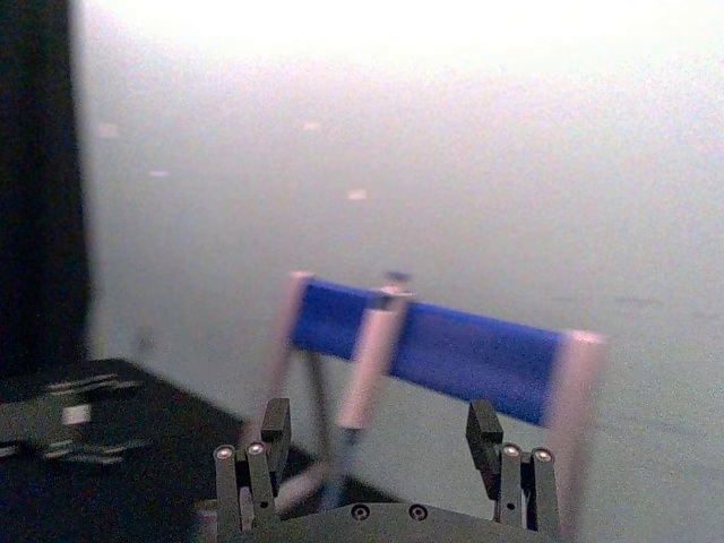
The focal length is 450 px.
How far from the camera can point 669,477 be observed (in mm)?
376

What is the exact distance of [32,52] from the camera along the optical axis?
84.5 centimetres

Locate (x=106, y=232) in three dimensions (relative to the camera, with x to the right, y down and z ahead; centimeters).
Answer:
(-51.1, -8.0, 89.6)

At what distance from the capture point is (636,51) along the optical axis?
368mm

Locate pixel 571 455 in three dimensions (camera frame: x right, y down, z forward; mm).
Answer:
(141, 122, 293)

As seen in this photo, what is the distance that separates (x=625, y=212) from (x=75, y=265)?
97.6 cm

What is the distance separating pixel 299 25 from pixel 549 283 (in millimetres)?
445

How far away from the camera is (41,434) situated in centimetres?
37.2

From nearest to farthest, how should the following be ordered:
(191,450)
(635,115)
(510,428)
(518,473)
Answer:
(518,473)
(635,115)
(510,428)
(191,450)

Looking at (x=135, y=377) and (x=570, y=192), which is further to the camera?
(x=135, y=377)

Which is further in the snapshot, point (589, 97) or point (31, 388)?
point (31, 388)

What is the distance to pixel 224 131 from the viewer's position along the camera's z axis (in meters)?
0.670

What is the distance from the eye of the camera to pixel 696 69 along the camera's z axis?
1.138 feet

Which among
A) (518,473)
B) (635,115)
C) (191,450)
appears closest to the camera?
(518,473)

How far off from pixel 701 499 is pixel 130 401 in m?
0.737

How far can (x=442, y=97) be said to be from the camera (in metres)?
0.468

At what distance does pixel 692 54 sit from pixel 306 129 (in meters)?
0.404

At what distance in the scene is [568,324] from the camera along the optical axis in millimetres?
414

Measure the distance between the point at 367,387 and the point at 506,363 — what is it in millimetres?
112

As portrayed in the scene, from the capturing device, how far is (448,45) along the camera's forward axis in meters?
0.459

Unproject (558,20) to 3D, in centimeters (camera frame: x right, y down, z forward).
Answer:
(18.0, -22.7, 39.9)

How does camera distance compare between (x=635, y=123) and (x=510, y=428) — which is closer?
(x=635, y=123)

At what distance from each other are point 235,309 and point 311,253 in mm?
181
